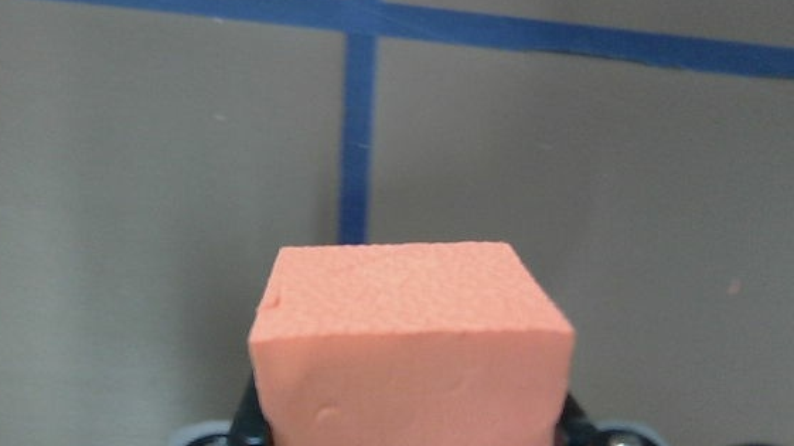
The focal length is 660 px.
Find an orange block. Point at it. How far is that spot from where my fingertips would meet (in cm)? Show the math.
Where the fingertips would meet: at (400, 389), depth ≈ 15.9 cm
Orange block: at (412, 364), depth ≈ 12.1 cm
Ahead = object depth - fingertip depth = 12.1 - 15.9 = -3.8 cm
Right of the fingertips ≈ 0.0 cm
Down from the fingertips ≈ -1.4 cm
Distance = √(ahead² + right² + down²) = √((-3.8)² + 0.0² + (-1.4)²) = 4.0 cm
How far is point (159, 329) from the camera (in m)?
0.218
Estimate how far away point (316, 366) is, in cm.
12.1
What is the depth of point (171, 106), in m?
0.204
